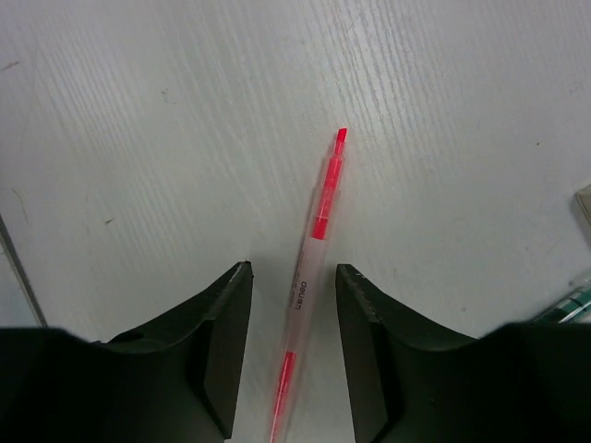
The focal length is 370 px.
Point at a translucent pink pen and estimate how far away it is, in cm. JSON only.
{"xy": [310, 267], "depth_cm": 15.3}
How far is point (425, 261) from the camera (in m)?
0.154
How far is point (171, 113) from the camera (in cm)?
14.6
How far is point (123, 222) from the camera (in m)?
0.150
